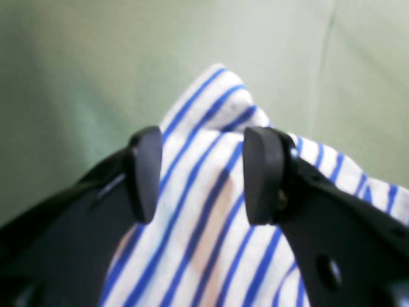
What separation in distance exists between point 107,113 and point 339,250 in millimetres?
154

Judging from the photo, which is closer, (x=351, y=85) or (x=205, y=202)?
(x=205, y=202)

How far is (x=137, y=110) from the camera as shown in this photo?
0.17 metres

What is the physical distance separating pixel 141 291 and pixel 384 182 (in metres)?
0.21

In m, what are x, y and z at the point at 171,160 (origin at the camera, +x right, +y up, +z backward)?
(-0.023, -0.005, -0.160)

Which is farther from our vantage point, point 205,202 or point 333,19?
point 333,19

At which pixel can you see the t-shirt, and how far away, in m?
(205,112), 0.172 m

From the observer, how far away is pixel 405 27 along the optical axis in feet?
0.91

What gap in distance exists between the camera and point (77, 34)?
173 millimetres

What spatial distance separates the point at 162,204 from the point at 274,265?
0.09 metres

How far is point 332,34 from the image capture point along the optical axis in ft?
0.79

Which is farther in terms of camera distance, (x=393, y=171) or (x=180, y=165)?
(x=393, y=171)

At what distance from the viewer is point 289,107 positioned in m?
0.20

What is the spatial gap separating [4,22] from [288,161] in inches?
8.30

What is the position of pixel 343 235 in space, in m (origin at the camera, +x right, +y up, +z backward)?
(0.039, -0.023, -0.063)

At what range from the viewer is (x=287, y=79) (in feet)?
0.68

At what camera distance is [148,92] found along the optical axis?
174 mm

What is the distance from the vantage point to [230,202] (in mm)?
160
